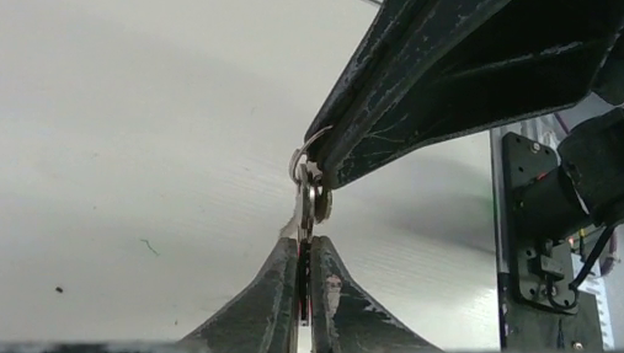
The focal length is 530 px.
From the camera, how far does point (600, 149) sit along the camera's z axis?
1.440 ft

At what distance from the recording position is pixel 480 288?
0.483 metres

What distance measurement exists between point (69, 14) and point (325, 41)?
24.9 centimetres

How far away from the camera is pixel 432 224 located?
499mm

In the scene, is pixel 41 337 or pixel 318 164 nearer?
pixel 318 164

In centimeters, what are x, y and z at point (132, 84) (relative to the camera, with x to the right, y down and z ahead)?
(-15.2, -7.8, 44.9)

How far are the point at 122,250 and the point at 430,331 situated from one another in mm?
253

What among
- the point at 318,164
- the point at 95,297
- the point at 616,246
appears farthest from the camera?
the point at 616,246

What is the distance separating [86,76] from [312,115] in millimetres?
200

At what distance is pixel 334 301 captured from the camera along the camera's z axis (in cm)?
9.6

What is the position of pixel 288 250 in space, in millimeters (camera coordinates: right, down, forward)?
(-6, 18, 131)

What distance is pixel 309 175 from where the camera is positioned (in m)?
0.142

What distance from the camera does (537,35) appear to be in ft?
0.436

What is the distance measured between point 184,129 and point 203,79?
0.197 ft

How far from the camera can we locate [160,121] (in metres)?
0.443

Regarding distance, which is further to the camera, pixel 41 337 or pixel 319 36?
pixel 319 36

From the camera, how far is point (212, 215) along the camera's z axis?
0.418m

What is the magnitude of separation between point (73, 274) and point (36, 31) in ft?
0.704

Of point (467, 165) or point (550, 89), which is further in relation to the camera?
point (467, 165)

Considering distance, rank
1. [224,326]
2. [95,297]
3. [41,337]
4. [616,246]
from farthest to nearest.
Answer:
[616,246] → [95,297] → [41,337] → [224,326]

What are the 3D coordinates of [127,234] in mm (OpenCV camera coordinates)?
(-134, 42, 385)

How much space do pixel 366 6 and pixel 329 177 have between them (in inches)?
20.72

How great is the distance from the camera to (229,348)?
74 mm
